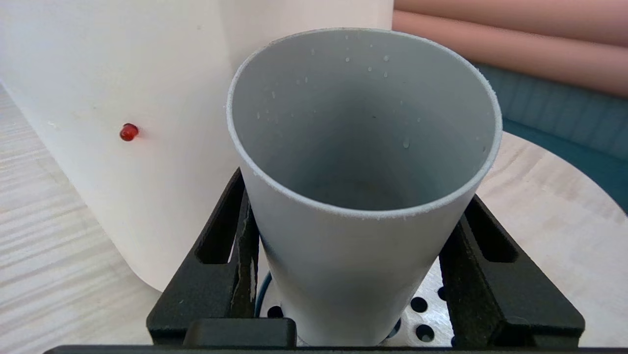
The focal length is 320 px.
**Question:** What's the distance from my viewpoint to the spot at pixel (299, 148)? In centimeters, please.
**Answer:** 12.6 cm

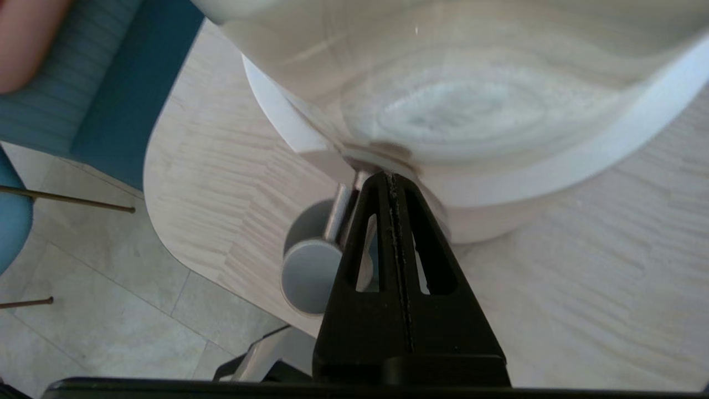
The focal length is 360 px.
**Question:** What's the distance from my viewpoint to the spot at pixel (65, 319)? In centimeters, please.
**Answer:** 145.4 cm

